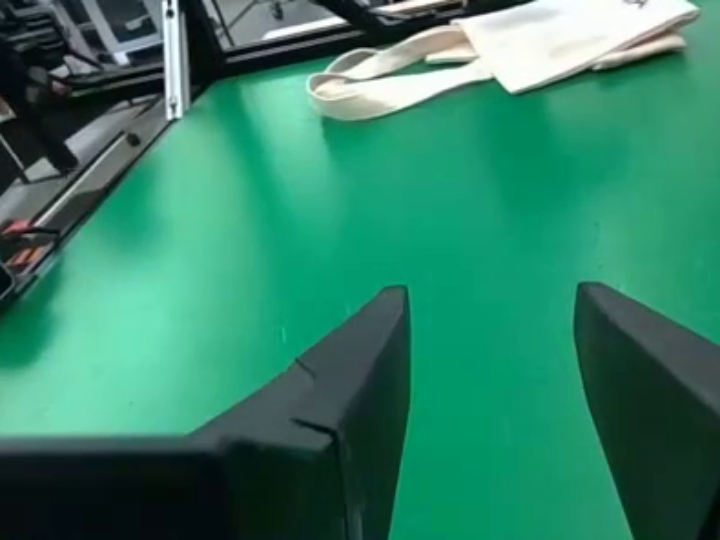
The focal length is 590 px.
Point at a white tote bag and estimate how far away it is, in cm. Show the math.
Position in the image: (571, 33)
Opposite edges: (312, 101), (692, 4)
Span in the image = sqrt((692 - 312)^2 + (101 - 4)^2) = 392 px
Physical span: about 36.2 cm
Distance from the camera = focal length * physical span / span in the image = 590 * 36.2 / 392 = 54.5 cm
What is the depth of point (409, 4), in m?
0.831
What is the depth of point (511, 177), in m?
0.426
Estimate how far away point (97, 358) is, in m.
0.358
